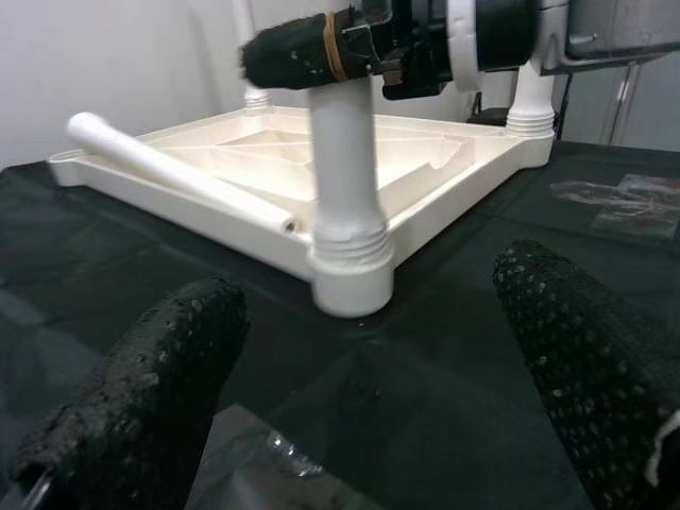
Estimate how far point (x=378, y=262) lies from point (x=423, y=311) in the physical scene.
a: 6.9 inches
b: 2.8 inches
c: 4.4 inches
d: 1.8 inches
d
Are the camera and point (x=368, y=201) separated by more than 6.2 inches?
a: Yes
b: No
a
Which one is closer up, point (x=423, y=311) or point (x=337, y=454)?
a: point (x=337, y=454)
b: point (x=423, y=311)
a
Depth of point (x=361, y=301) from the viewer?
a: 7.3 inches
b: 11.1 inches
b
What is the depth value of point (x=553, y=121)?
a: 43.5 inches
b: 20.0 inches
b
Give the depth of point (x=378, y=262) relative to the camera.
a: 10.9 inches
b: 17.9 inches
a
